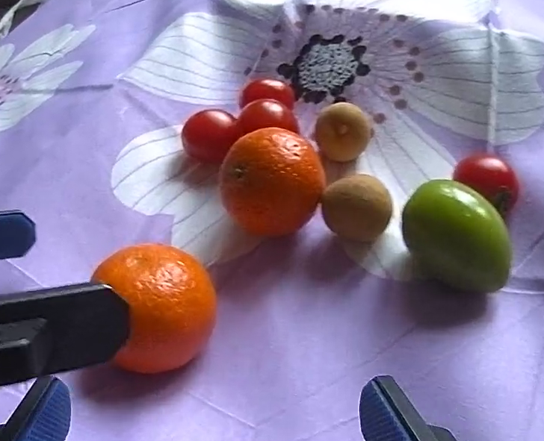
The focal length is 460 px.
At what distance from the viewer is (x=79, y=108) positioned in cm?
23.5

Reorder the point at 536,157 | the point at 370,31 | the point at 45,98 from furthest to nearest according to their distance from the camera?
the point at 45,98
the point at 370,31
the point at 536,157

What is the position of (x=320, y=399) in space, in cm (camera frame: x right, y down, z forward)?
(1.6, 5.5, 13.5)

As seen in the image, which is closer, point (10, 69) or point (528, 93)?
point (528, 93)

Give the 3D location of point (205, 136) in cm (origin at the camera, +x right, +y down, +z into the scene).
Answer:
(-3.1, -4.0, 21.2)

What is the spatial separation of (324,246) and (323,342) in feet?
0.14

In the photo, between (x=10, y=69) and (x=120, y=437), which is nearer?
(x=120, y=437)

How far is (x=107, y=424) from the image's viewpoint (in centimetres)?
12.6

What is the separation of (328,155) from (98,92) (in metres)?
0.13

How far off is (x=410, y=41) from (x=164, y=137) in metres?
0.14

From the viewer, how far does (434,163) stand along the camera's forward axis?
198mm

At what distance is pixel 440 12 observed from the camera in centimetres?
23.1

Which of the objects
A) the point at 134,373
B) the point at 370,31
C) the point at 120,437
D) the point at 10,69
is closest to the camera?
the point at 120,437

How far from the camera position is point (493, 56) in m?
0.20

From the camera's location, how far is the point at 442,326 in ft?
0.47

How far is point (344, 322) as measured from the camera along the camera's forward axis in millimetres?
155

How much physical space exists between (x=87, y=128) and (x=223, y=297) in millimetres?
118

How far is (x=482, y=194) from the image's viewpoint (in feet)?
0.53

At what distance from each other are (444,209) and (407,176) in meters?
0.05

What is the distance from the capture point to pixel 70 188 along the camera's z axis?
0.20 metres

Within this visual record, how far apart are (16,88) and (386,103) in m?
0.29

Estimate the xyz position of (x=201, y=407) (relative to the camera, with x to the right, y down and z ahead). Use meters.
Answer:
(-0.021, 0.058, 0.134)

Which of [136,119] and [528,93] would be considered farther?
[136,119]
